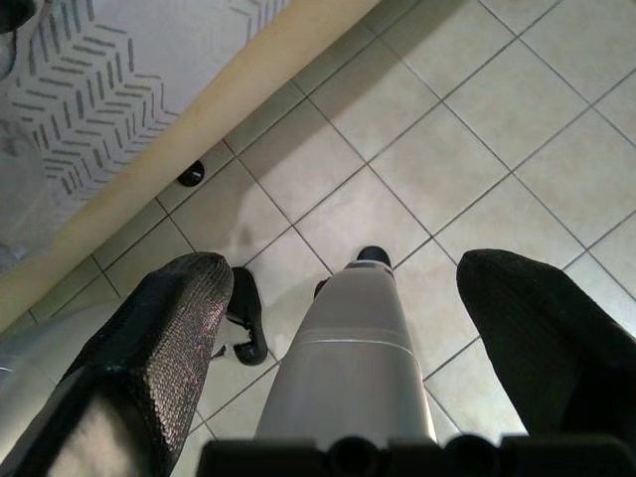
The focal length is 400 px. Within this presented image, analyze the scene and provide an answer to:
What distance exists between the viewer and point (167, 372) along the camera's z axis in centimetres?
6.6

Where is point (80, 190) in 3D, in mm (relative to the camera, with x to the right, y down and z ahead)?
(-315, -59, 531)

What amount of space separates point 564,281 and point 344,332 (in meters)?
0.161

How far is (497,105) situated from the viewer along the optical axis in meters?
0.709

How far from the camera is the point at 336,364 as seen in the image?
0.654ft

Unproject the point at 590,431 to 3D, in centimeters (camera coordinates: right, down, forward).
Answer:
(4.2, 3.0, 6.2)

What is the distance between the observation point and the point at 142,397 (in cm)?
6.1

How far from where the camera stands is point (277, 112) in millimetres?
751

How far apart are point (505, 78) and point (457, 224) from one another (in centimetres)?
27.5

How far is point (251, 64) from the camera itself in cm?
56.7

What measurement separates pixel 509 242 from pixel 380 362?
57.0 cm

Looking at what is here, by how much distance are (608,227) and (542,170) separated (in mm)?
140

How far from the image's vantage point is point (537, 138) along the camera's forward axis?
696mm

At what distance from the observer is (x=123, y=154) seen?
537 millimetres

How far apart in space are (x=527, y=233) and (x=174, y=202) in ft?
2.095

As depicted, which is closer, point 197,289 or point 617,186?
point 197,289

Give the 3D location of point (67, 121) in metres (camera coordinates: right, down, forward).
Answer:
(-0.283, -0.128, 0.452)

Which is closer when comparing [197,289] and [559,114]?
[197,289]

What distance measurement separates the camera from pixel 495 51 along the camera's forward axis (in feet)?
2.355

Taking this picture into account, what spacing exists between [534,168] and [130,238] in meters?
0.749
